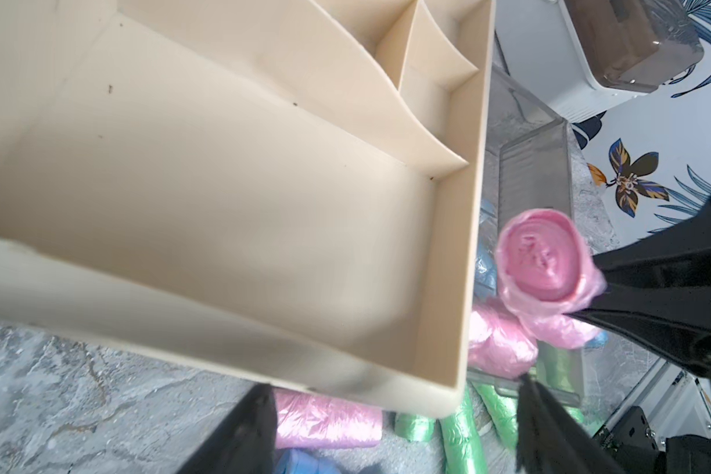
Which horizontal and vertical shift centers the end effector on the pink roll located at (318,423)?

2.6 in left, then 8.5 in down.

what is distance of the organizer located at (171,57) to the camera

5.2 in.

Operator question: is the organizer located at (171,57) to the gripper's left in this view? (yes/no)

Yes.

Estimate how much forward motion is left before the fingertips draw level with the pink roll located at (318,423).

5.4 in.

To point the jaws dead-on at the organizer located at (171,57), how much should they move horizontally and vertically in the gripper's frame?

3.1 in left, then 2.5 in up.

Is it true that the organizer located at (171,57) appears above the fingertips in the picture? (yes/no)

Yes.

